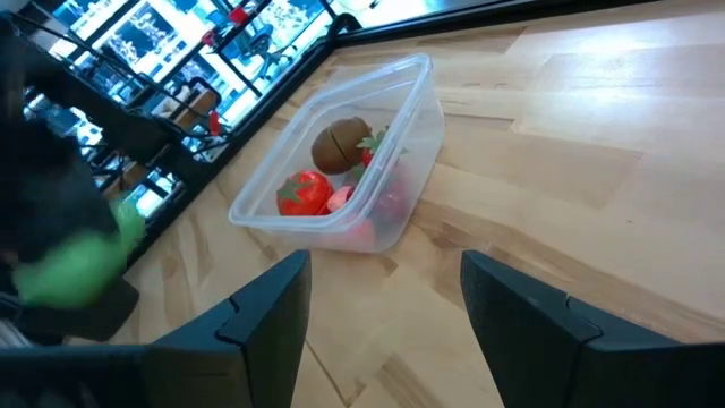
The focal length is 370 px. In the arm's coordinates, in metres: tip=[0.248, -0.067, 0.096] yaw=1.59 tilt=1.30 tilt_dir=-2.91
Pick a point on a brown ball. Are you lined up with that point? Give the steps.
Brown ball: at (341, 144)
Going straight down, the gripper lands at: (525, 389)
Gap right in the picture ≈ -0.081 m
Gap up in the picture ≈ 0.224 m
Picture right, in the arm's axes = (cos(yaw), sin(yaw)) = (cos(1.59), sin(1.59)) = (-0.019, 1.000)
Picture up, in the arm's axes = (-sin(yaw), cos(yaw)) = (-1.000, -0.019)
Move = gap right × picture right + gap up × picture up = -0.081 × (-0.019, 1.000) + 0.224 × (-1.000, -0.019) = (-0.222, -0.085) m
Goal = tip + move = (0.248, -0.067) + (-0.222, -0.085) = (0.026, -0.152) m
Length of the move = √((-0.222)² + (-0.085)²) = 0.238 m
Lined up (within 0.02 m)? 0.238 ≥ 0.02, so no
